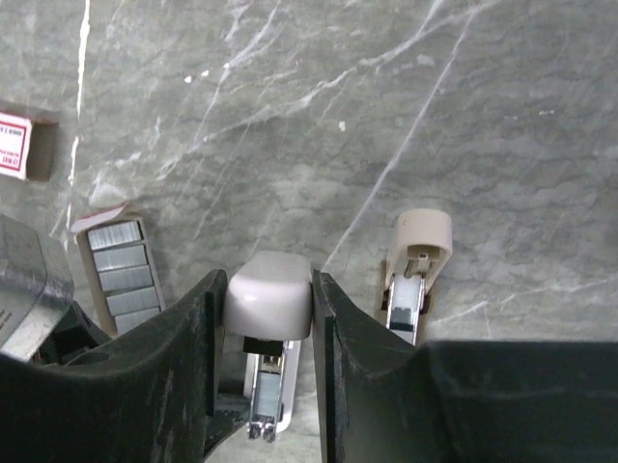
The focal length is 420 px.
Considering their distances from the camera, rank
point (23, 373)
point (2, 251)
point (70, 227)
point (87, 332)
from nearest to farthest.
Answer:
point (23, 373) < point (2, 251) < point (87, 332) < point (70, 227)

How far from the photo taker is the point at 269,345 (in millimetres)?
142

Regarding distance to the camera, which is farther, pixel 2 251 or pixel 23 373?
pixel 2 251

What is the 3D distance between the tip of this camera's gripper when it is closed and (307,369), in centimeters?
12.0

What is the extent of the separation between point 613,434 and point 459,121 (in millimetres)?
215

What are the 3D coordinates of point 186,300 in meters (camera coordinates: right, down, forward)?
(-0.033, 0.019, 0.111)

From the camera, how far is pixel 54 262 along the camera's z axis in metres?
0.128

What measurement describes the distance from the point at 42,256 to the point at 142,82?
0.152m

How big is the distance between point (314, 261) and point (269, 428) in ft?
0.322

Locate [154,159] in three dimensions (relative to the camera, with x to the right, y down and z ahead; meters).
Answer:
(-0.093, -0.043, 0.247)

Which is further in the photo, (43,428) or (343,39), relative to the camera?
(343,39)

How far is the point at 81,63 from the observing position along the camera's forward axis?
24.5 centimetres

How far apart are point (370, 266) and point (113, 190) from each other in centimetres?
16.2

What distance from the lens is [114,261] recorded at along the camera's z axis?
0.250 meters

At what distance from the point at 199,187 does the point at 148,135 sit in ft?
0.146

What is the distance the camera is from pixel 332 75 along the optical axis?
22.9 centimetres

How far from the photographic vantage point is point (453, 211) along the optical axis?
23.0 centimetres

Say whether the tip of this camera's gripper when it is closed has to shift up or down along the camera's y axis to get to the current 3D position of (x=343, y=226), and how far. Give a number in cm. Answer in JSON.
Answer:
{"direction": "up", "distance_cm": 2.1}

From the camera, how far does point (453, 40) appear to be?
0.220m

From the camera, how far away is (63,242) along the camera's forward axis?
260mm

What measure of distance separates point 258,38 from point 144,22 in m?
0.070

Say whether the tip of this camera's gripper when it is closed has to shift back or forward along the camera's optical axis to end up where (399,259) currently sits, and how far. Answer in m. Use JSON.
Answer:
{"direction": "forward", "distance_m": 0.035}

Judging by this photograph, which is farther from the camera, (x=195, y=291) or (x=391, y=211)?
(x=391, y=211)

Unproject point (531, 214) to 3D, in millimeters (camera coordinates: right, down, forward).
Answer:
(117, -9, 225)

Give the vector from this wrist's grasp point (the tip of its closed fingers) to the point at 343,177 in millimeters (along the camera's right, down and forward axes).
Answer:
(32, -48, 86)

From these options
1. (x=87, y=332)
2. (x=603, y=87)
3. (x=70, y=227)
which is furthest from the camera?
(x=70, y=227)

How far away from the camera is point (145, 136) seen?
9.67 inches
